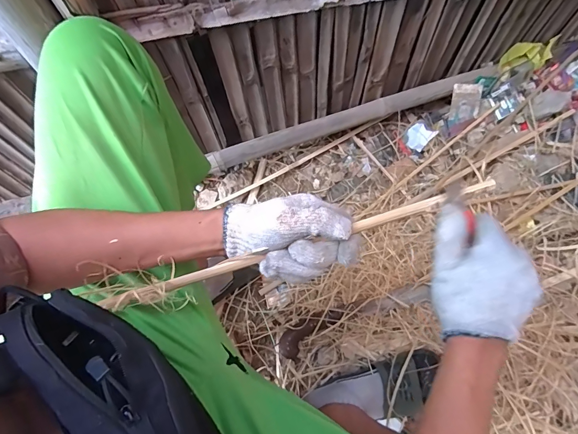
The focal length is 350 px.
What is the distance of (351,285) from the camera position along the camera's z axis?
0.774 m

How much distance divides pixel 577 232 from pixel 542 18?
1.703 feet

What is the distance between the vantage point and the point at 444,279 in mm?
341

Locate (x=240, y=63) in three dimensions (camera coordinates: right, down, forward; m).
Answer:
(-0.091, -0.286, 0.683)

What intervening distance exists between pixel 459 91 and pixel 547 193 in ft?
1.084

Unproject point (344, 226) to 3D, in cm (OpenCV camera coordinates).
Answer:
(5.7, 1.2, 35.4)

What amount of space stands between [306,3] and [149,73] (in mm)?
299

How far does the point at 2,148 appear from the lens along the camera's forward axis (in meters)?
0.747

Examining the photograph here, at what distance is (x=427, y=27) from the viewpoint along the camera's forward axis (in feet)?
2.516

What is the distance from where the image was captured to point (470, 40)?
2.792 feet

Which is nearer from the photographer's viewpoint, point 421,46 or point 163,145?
point 163,145

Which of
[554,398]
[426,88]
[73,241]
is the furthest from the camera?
[426,88]

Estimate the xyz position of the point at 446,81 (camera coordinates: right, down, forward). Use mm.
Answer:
(408, -344, 923)

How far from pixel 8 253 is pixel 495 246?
47.6cm

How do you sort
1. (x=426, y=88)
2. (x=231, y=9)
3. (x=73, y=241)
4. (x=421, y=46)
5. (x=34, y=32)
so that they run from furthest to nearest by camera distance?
1. (x=426, y=88)
2. (x=421, y=46)
3. (x=231, y=9)
4. (x=34, y=32)
5. (x=73, y=241)

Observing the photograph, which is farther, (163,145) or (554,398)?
(554,398)

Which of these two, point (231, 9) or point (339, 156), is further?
point (339, 156)

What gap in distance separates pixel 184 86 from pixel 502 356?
0.668 metres

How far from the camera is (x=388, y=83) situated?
86.7 centimetres

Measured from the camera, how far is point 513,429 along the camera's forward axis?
2.107 ft

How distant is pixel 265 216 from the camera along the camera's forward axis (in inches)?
14.26

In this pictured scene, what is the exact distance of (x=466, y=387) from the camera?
297 millimetres

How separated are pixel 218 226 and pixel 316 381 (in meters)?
0.495
